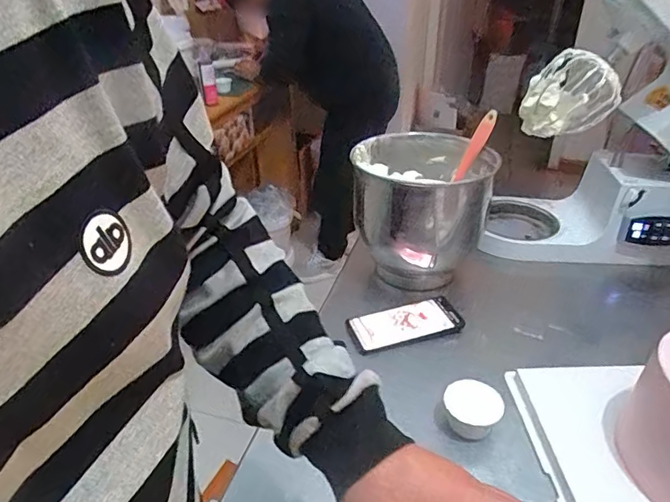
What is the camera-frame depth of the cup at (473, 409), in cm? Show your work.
Edge pixels: (443, 408), (504, 408)
Actual span across the view ≈ 7.3 cm
Span in pixels = 504 - 443 = 61 px
Focal length ≈ 510 px
Distance = focal length · actual span / span in pixels = 510 · 7.3 / 61 = 61.0 cm
